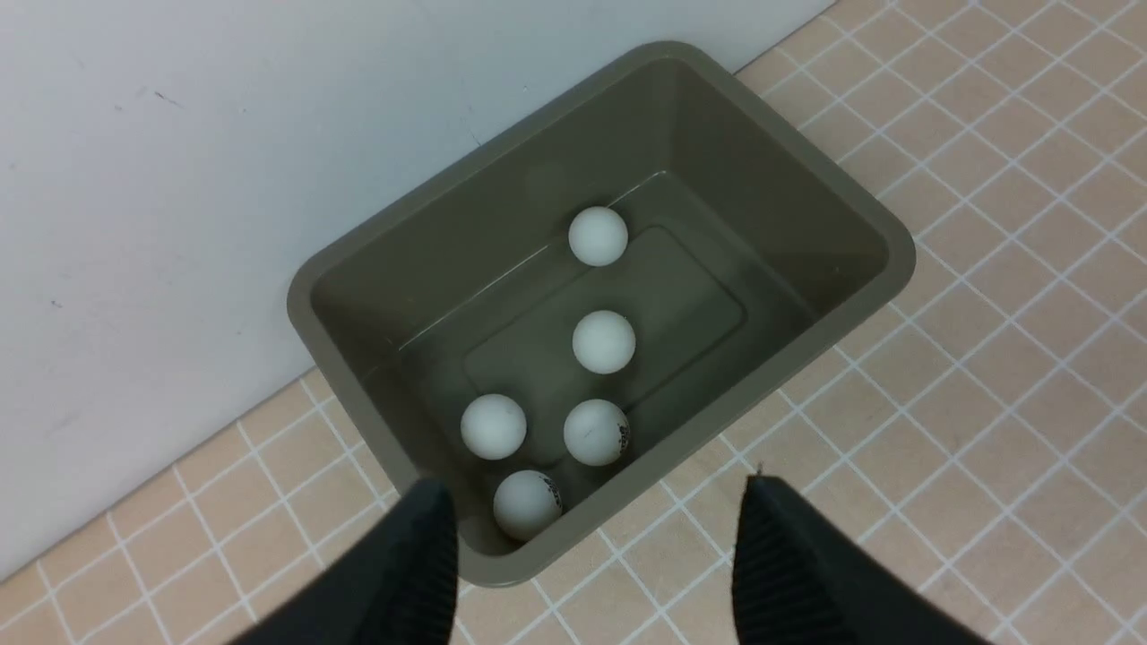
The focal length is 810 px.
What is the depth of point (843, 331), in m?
0.425
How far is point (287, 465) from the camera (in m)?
0.519
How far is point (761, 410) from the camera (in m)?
0.505
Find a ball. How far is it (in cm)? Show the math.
Position in the image: (491, 417)
Edge pixels: (470, 450), (516, 403)
Span in pixels = sqrt((516 - 470)^2 + (450 - 403)^2) = 66 px
Actual span ≈ 3.9 cm
Depth = focal length * actual span / span in pixels = 810 * 3.9 / 66 = 47.9 cm
